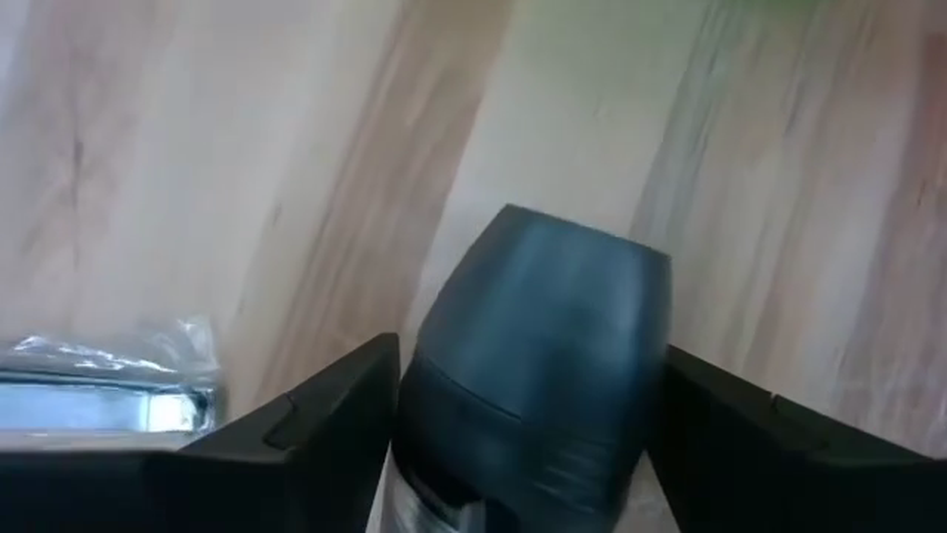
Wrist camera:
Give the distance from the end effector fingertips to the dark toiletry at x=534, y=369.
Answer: 3.1 centimeters
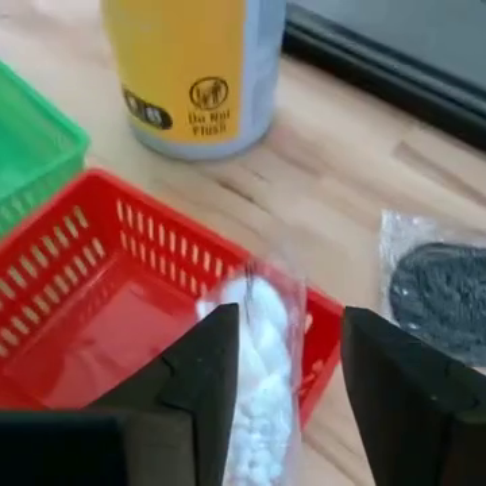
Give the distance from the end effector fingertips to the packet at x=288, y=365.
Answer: 5.3 centimeters
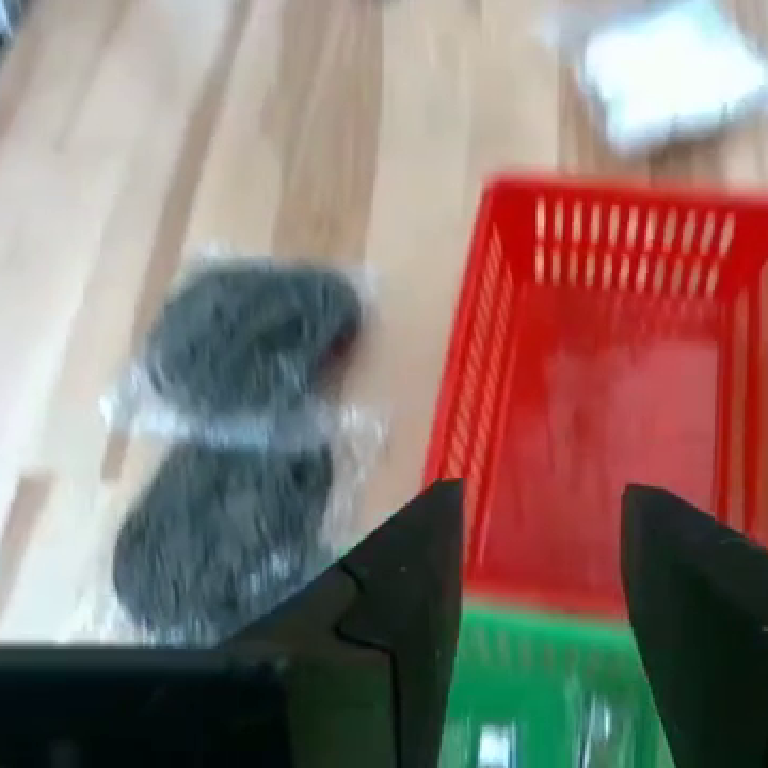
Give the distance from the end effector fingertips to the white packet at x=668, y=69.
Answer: 27.5 centimeters
